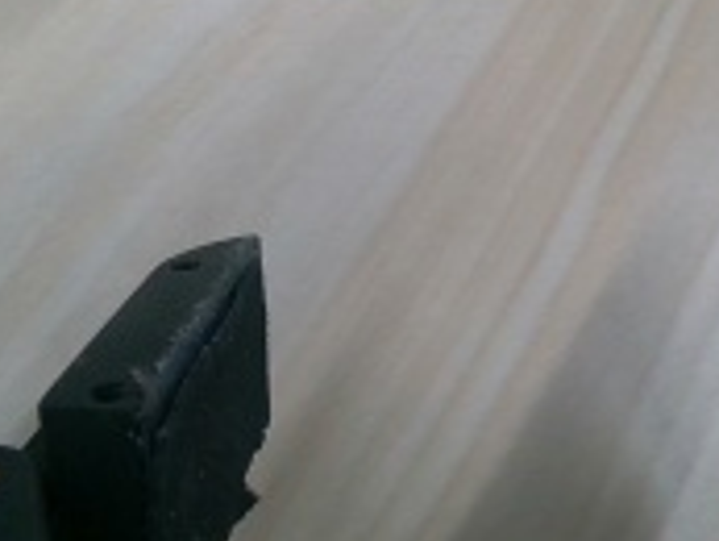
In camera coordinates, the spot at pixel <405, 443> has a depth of 0.12 metres.
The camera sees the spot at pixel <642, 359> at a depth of 0.13 metres.
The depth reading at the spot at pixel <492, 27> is 0.15 metres.
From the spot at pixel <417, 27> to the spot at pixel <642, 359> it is 0.07 metres.
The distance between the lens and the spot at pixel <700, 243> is 0.14 metres.
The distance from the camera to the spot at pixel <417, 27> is 0.15 metres.
